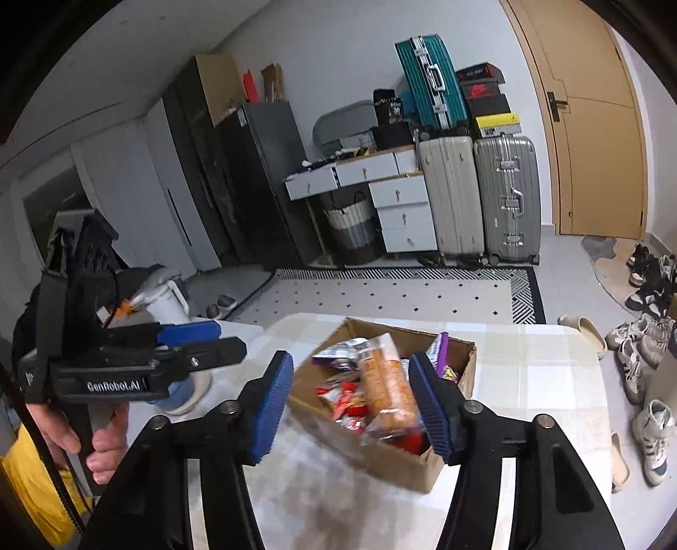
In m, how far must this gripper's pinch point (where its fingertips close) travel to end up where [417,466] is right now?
0.152

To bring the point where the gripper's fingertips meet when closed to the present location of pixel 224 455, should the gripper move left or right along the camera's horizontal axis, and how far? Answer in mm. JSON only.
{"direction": "left", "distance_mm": 40}

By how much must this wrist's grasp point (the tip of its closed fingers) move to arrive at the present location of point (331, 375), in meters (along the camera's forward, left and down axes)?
(0.250, 0.030, 0.089)

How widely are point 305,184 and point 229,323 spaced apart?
1.301m

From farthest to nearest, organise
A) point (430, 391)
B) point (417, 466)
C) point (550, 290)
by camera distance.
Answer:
1. point (550, 290)
2. point (417, 466)
3. point (430, 391)

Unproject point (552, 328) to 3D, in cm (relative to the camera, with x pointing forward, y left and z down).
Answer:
(38.3, -38.8, 7.1)

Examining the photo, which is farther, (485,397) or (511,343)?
(511,343)

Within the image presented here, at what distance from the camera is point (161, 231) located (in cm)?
278.1

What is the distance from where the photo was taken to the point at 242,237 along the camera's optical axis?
8.343ft

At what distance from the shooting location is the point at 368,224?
201.0cm

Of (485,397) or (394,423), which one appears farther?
(485,397)

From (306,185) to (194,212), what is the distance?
5.831 ft

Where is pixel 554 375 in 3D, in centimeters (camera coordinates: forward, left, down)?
(30.5, -32.8, 13.4)

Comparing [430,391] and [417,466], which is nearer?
[430,391]

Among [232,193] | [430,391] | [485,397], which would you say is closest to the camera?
[430,391]

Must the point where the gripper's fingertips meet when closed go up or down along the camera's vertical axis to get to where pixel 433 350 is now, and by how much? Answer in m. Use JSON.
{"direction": "down", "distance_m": 0.035}

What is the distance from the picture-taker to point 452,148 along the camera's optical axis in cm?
135.9

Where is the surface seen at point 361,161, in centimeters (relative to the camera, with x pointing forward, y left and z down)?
(162.3, -7.9, -89.3)

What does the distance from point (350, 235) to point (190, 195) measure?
212.7cm

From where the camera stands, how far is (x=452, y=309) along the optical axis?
138.0cm

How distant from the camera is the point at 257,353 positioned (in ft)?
1.868

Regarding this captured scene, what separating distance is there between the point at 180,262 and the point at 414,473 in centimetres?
380.6

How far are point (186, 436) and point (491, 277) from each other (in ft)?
5.745

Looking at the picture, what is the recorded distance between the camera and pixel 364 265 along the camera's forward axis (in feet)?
6.986

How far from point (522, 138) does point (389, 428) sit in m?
1.726

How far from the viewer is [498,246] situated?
1574 mm

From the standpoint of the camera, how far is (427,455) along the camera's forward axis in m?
0.192
